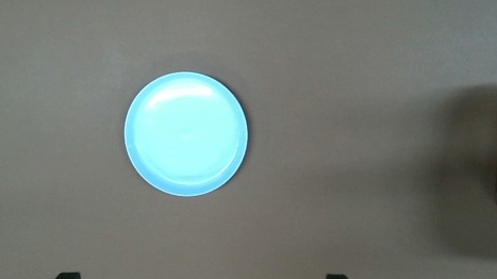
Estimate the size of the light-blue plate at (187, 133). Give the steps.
Physical size: about 18.7 cm
Edges: (186, 71), (186, 196)
Size in pixels = 196 - 71 = 125 px
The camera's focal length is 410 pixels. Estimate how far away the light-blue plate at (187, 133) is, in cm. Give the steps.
Depth = focal length * physical size / size in pixels = 410 * 18.7 / 125 = 61.3 cm
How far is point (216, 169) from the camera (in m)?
0.627
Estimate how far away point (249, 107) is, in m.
0.619
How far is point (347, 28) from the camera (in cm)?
59.4
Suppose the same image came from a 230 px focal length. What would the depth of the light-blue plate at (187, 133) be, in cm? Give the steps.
Depth = focal length * physical size / size in pixels = 230 * 18.7 / 125 = 34.4 cm
